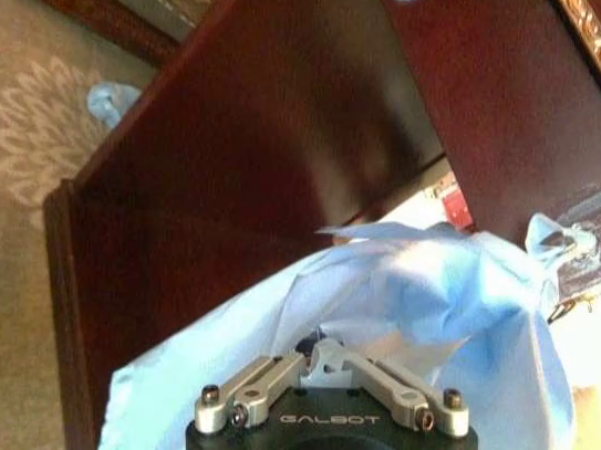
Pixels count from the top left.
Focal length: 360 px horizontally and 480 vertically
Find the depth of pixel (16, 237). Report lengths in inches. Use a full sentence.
Relative to the camera, pixel (16, 237) sits at a depth of 24.4 in.
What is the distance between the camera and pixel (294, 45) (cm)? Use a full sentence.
Pixel (294, 45) is at a depth of 58.7 cm.
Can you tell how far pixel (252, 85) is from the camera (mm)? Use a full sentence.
From the lens, pixel (252, 85) is about 619 mm away.
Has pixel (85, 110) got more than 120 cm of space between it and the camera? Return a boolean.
False
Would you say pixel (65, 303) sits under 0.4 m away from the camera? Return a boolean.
False
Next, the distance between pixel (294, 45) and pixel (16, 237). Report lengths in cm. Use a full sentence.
A string stretched from pixel (294, 45) to pixel (16, 237) would measure 53.9 cm.
